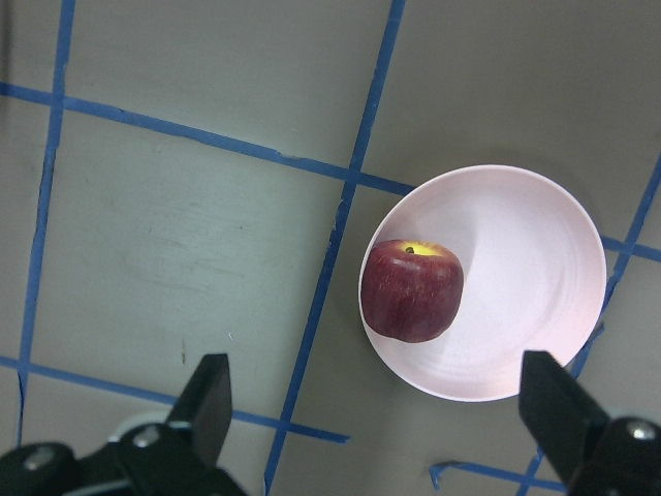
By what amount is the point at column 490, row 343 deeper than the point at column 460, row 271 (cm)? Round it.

Just about 8 cm.

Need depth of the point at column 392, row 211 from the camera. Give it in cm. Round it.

It's about 36 cm away.

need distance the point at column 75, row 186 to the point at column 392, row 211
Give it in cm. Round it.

I get 25 cm.

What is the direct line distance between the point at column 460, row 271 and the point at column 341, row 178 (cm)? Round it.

Best guess: 12 cm.

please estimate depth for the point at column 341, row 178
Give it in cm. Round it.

39 cm from the camera.

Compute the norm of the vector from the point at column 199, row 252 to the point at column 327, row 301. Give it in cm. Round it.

~11 cm

